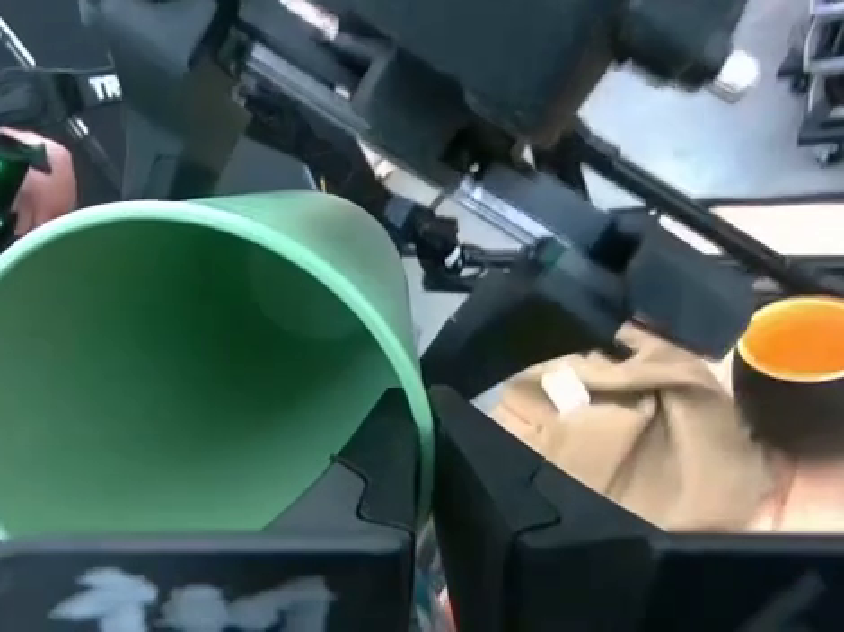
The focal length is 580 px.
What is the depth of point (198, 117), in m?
0.15
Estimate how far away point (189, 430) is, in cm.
15.4
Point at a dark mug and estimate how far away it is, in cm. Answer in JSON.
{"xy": [819, 351], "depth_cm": 44.1}
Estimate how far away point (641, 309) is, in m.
0.13
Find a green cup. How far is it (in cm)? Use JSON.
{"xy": [182, 345], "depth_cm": 16.6}
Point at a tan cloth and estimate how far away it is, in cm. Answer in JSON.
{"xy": [652, 444], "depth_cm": 53.2}
